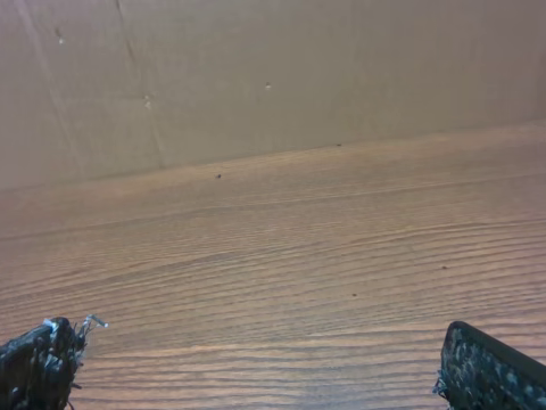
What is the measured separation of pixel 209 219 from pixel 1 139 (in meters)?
0.413

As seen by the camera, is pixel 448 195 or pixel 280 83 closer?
pixel 448 195

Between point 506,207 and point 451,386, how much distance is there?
1.250 ft

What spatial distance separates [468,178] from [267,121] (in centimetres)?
29.8

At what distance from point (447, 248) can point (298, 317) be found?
0.541 feet

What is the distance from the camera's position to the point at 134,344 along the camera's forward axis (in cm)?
30.6

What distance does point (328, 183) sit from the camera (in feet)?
1.649

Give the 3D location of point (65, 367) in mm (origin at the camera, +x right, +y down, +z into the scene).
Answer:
(-50, 39, 87)

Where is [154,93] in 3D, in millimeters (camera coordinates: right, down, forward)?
(-184, -171, 564)

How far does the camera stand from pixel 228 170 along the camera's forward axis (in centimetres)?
58.0

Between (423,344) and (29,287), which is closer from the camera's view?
(423,344)

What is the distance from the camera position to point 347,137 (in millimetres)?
602

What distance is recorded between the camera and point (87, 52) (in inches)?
20.98

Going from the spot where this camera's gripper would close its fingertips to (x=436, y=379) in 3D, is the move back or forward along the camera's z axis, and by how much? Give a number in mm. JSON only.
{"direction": "forward", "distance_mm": 155}

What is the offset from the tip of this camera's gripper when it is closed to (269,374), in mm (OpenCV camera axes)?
(-1, 89, 174)

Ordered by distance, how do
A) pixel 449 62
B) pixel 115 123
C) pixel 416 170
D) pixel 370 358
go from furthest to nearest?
1. pixel 115 123
2. pixel 449 62
3. pixel 416 170
4. pixel 370 358

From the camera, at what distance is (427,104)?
577 millimetres

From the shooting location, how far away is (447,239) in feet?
1.225

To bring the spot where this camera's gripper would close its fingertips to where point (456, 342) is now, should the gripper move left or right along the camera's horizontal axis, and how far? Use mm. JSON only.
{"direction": "right", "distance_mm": 47}

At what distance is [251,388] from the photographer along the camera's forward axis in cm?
26.0

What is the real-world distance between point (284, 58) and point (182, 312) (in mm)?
388

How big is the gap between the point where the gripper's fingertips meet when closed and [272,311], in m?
0.233

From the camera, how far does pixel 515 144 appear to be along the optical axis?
536 mm

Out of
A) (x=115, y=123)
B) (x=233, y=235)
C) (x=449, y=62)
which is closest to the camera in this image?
(x=233, y=235)

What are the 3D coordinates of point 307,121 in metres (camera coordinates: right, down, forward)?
(0.055, -0.133, 0.588)

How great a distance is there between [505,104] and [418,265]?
39.1 cm

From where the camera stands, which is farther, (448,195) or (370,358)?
(448,195)
